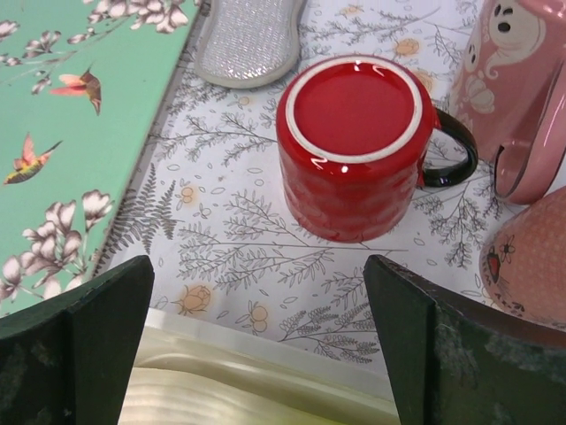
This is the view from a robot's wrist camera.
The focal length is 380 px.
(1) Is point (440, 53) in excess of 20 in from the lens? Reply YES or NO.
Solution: NO
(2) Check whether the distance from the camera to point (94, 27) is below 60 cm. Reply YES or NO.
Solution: YES
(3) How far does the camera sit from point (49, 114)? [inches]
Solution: 13.3 in
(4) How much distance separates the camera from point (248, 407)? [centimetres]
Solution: 18.8 cm
